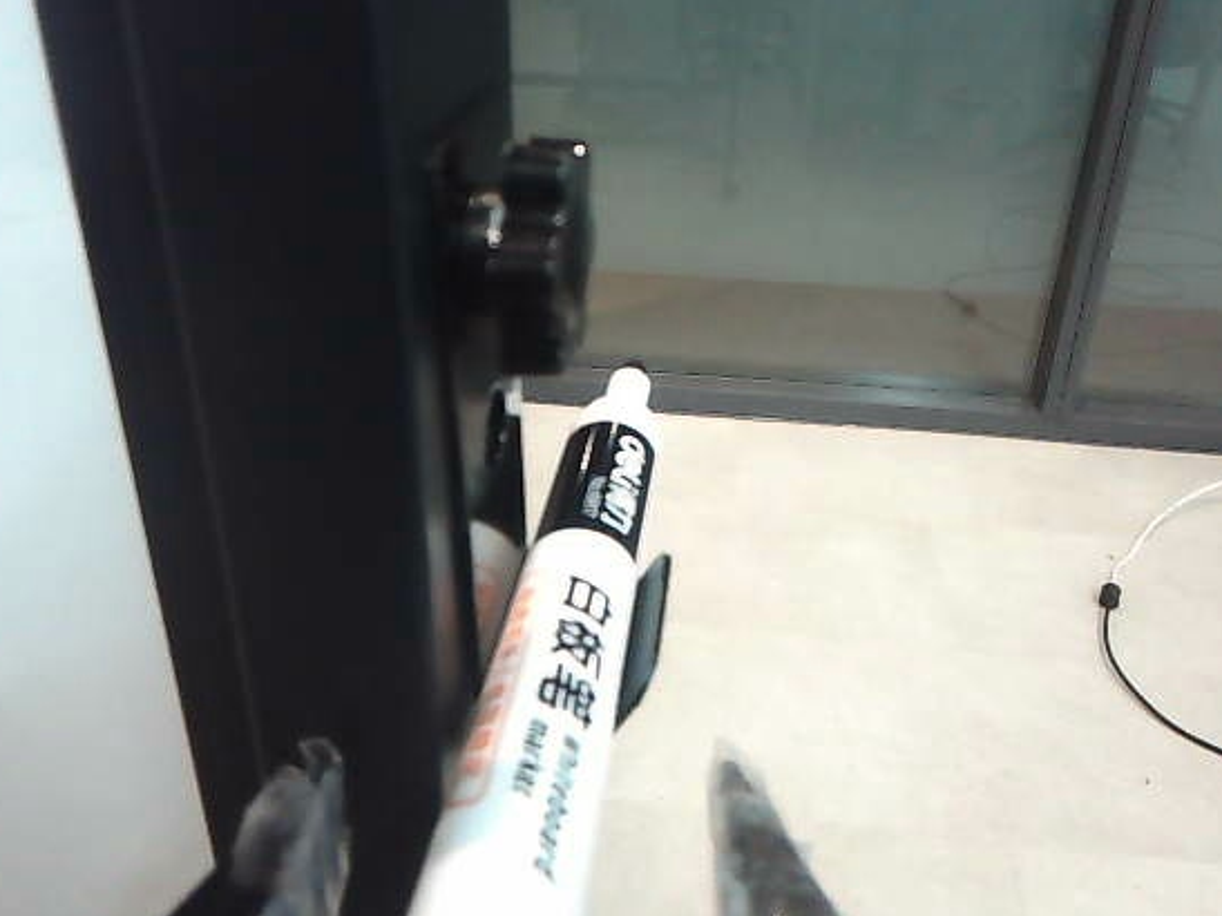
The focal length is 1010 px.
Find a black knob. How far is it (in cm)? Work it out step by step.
Pixel: (528, 226)
Opposite edges: (527, 144), (527, 371)
Size in the image = 371 − 144 = 227 px
True size ≈ 2.0 cm
Distance from the camera = focal length × true size ÷ size in the image = 1010 × 2.0 ÷ 227 = 8.9 cm
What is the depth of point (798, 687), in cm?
118.5
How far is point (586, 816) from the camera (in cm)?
9.4
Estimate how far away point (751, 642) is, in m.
1.244
